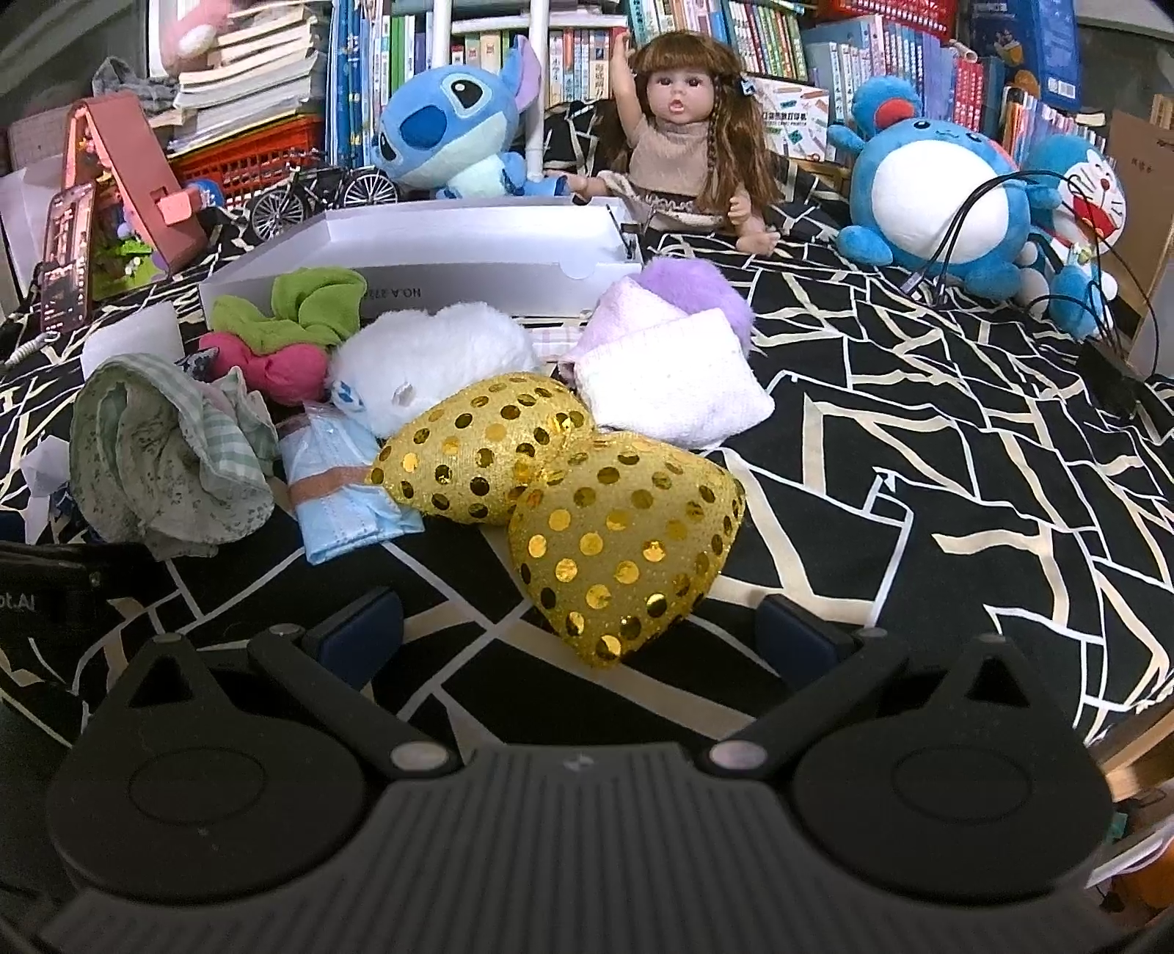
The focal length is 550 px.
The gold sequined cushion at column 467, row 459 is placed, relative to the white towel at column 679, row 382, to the left in this shot.
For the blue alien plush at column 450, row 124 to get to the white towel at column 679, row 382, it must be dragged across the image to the right.
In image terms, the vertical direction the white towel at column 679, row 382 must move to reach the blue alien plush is up.
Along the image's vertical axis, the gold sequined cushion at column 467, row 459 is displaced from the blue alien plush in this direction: down.
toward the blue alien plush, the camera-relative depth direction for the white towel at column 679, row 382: farther
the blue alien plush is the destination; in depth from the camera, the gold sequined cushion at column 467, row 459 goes farther
